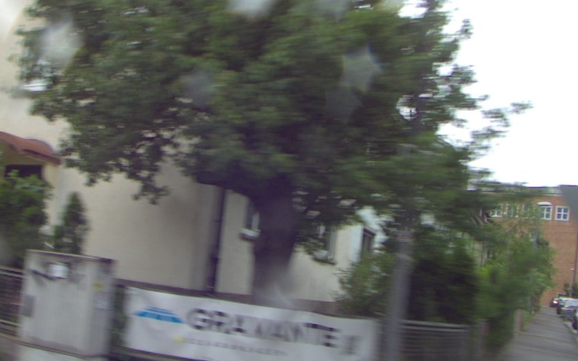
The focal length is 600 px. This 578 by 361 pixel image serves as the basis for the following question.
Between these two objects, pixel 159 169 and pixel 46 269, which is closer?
pixel 46 269

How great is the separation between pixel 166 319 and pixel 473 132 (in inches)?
161

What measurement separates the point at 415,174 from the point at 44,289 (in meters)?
3.43

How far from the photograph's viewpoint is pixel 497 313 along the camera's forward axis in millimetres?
11533

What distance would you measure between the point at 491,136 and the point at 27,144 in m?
7.25

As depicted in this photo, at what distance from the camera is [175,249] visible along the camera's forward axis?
9396mm

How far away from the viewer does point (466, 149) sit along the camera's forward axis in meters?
7.33

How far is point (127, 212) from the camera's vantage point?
9868mm

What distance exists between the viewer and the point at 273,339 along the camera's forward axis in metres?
5.42

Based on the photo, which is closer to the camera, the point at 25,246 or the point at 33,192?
the point at 25,246

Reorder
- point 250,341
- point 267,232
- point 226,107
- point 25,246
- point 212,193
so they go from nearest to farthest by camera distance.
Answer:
point 226,107 → point 250,341 → point 25,246 → point 267,232 → point 212,193

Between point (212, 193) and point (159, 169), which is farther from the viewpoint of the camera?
point (212, 193)

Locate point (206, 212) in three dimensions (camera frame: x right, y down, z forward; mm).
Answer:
(-1312, 486, 9549)

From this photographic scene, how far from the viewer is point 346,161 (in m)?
5.90

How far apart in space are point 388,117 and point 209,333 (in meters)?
2.49

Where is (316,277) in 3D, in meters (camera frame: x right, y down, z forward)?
(0.64, 2.23, 14.69)

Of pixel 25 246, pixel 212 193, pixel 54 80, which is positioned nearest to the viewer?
pixel 25 246

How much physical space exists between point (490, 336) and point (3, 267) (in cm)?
886

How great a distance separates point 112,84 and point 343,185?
2250 millimetres

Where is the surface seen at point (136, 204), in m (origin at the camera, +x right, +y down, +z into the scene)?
(-2.53, 0.36, 9.83)

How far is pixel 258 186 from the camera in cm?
593

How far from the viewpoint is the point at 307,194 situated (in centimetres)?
643

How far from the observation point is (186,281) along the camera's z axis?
9.23 metres
